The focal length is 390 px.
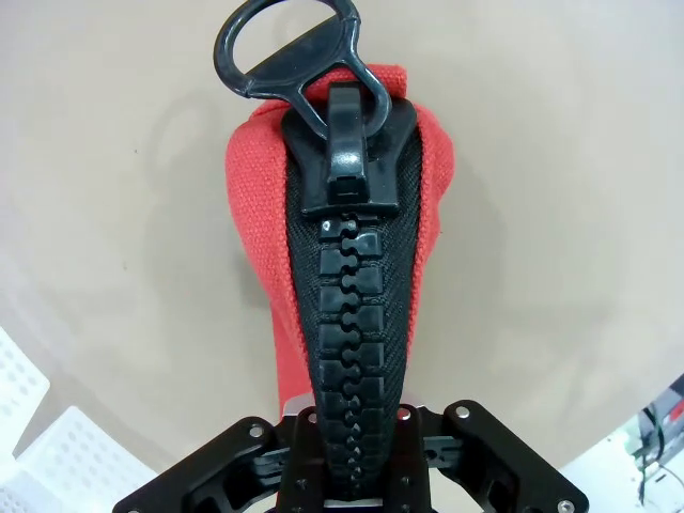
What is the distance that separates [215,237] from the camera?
17.9 centimetres

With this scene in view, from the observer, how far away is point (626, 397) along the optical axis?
23.7 cm

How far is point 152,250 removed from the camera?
0.589 ft

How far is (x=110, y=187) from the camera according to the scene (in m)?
0.17

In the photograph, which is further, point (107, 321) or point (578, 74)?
point (107, 321)

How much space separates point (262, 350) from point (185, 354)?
4.6cm

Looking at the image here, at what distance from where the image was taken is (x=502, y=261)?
18.9 centimetres

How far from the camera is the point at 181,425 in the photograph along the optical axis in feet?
0.74

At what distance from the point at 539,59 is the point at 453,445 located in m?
0.17

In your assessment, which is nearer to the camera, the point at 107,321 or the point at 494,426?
the point at 494,426

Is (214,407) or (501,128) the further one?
(214,407)

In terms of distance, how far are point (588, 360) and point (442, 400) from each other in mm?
105

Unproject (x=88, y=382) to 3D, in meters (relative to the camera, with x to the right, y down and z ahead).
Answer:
(-0.169, 0.078, 0.212)

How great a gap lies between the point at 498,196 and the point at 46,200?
236 millimetres

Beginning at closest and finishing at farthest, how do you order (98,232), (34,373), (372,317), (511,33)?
(372,317) → (511,33) → (98,232) → (34,373)

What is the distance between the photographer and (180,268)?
184 millimetres

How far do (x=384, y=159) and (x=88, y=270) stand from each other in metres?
0.18

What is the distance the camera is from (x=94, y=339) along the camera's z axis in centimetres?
19.9

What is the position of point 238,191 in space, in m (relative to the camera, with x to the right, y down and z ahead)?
(-0.024, -0.017, 0.088)

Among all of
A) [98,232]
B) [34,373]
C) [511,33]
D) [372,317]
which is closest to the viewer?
[372,317]

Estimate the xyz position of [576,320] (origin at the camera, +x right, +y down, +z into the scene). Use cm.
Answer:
(14.2, 3.4, 20.5)

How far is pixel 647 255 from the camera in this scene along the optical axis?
0.626 ft

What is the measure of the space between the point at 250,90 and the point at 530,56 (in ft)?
0.46
